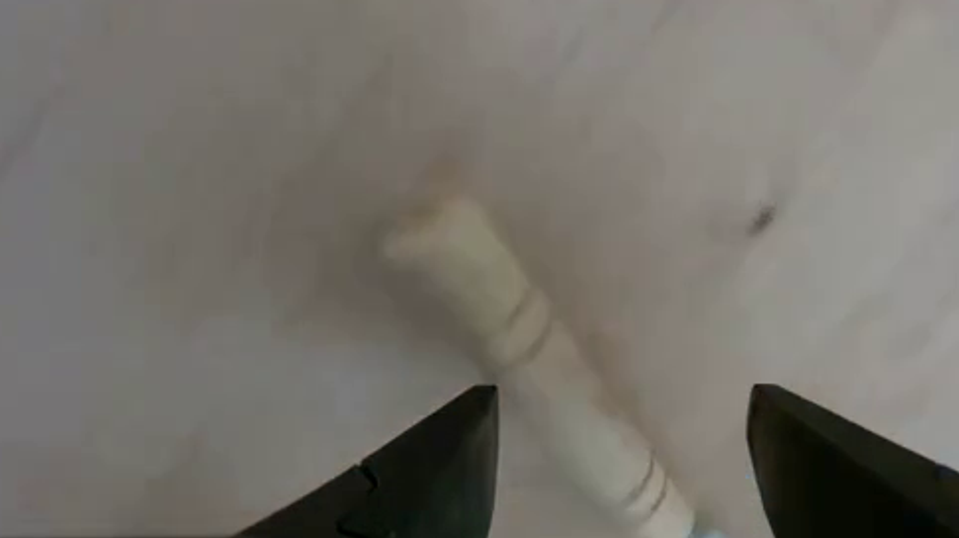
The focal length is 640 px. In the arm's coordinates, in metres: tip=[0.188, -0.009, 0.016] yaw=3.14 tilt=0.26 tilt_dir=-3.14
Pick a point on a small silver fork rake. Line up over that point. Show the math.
Small silver fork rake: at (546, 388)
Going straight down, the gripper lands at: (573, 340)
Gap right in the picture ≈ -0.006 m
Gap up in the picture ≈ -0.011 m
Picture right, in the arm's axes = (cos(yaw), sin(yaw)) = (cos(3.14), sin(3.14)) = (-1.000, 0.002)
Picture up, in the arm's axes = (-sin(yaw), cos(yaw)) = (-0.002, -1.000)
Move = gap right · picture right + gap up · picture up = -0.006 · (-1.000, 0.002) + (-0.011) · (-0.002, -1.000) = (0.006, 0.011) m
Goal = tip + move = (0.188, -0.009) + (0.006, 0.011) = (0.194, 0.002) m
Length of the move = √(0.006² + 0.011²) = 0.013 m
Lined up before the move (within 0.02 m)? 0.013 < 0.02, so yes
